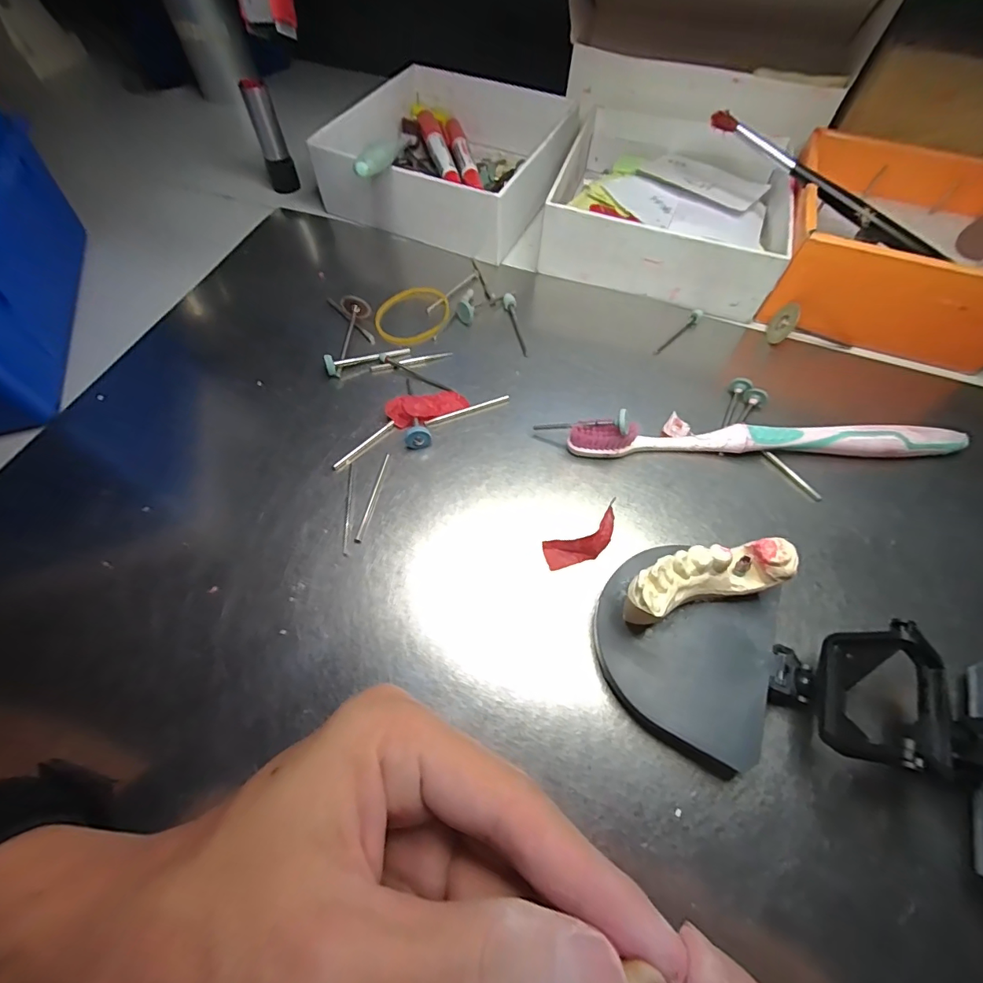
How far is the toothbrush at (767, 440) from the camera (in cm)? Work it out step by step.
Edge pixels: (568, 440), (969, 440)
Physical size across the view ≈ 18.4 cm
Size in pixels = 969 - 568 = 401 px
Focal length ≈ 450 px
Distance = focal length * physical size / size in pixels = 450 * 18.4 / 401 = 20.6 cm
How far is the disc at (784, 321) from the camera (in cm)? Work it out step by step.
Edge pixels: (766, 341), (800, 307)
Physical size across the view ≈ 2.7 cm
Size in pixels = sqrt((800 - 766)^2 + (341 - 307)^2) = 48 px
Distance = focal length * physical size / size in pixels = 450 * 2.7 / 48 = 25.3 cm
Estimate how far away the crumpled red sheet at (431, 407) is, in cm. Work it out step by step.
Edge pixels: (387, 417), (464, 396)
Physical size across the view ≈ 3.9 cm
Size in pixels = sqrt((464 - 387)^2 + (417 - 396)^2) = 80 px
Distance = focal length * physical size / size in pixels = 450 * 3.9 / 80 = 21.9 cm
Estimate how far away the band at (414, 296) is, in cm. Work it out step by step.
Edge pixels: (374, 316), (451, 316)
Physical size across the view ≈ 4.3 cm
Size in pixels = 451 - 374 = 77 px
Distance = focal length * physical size / size in pixels = 450 * 4.3 / 77 = 25.1 cm
